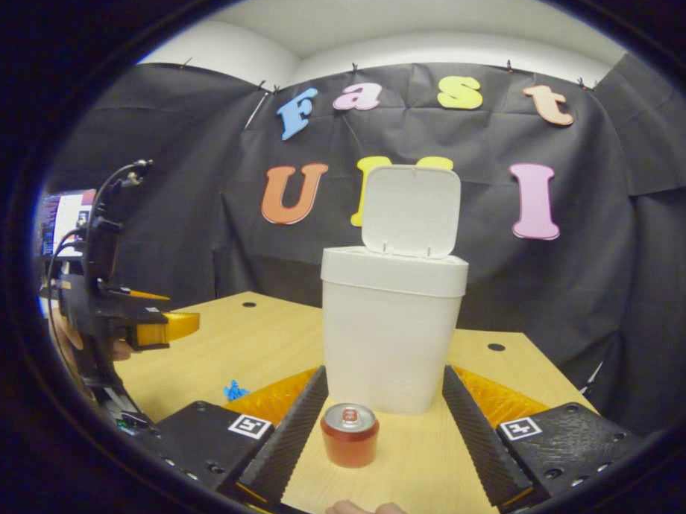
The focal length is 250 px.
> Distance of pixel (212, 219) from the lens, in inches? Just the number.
42.5
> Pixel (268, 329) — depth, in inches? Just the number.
26.0
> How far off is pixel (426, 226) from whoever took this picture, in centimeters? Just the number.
45.2
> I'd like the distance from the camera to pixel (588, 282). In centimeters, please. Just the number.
47.5
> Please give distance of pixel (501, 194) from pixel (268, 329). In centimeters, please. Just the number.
89.3
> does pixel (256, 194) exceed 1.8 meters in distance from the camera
no
